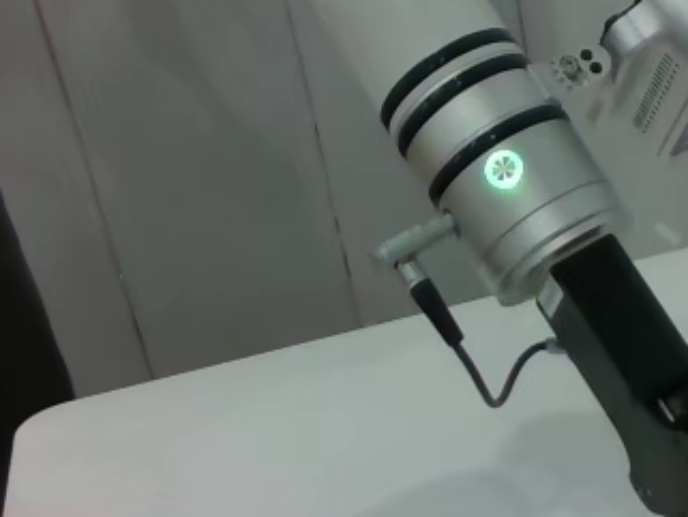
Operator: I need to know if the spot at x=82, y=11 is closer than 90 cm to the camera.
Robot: no
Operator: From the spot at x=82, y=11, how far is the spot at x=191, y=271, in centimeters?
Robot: 42.4
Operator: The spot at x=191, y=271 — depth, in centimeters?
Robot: 206.2
